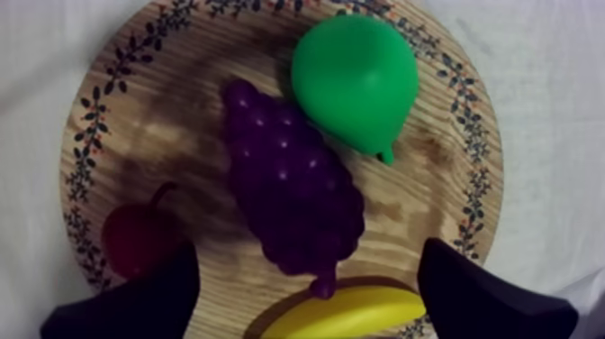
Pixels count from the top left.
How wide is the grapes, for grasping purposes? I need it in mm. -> 61 mm
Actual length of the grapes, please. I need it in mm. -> 118 mm
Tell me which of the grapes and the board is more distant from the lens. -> The board
